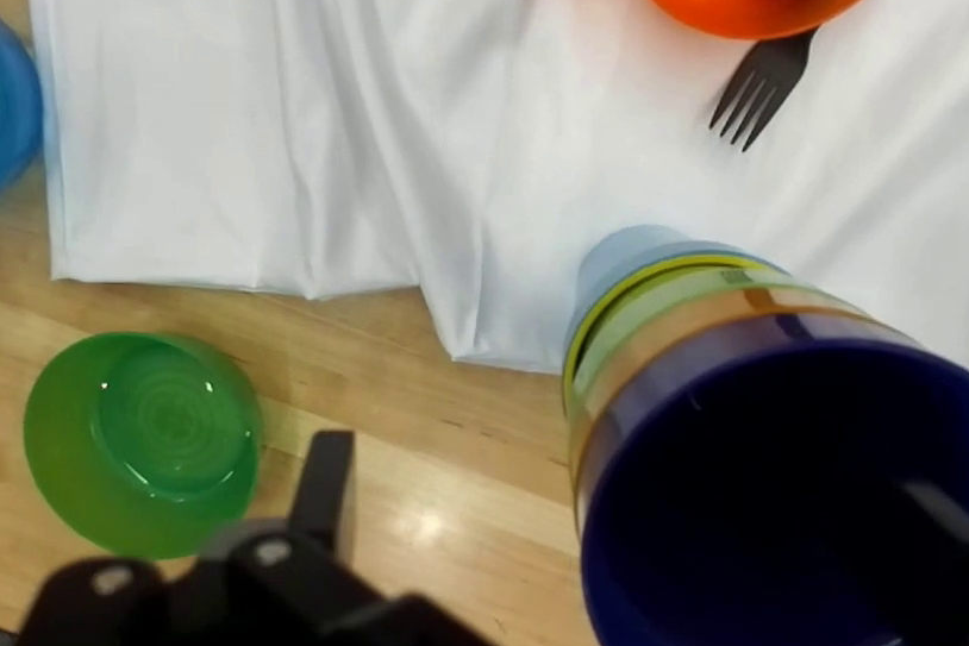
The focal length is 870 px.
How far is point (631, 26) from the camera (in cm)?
38.6
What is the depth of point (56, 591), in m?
0.10
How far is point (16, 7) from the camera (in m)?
0.42
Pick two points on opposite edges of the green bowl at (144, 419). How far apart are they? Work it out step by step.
Physical span ≈ 11.4 cm
Edges: (24, 438), (258, 453)
Apparent span = √((258 - 24)² + (453 - 438)²) = 234 px
